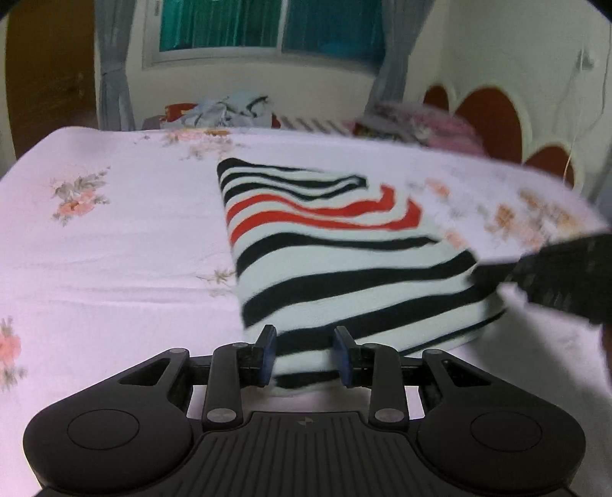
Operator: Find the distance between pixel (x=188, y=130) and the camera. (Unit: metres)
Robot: About 0.502m from the camera.
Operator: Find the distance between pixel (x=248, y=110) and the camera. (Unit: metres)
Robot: About 1.301m from the camera.
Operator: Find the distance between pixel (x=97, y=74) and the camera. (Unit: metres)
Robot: About 1.119m from the camera.
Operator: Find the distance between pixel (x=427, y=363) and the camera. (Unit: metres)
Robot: About 0.086m from the camera.
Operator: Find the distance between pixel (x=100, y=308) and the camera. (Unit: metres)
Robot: About 0.189m from the camera.
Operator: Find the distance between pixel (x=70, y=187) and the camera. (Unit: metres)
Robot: About 0.299m from the camera.
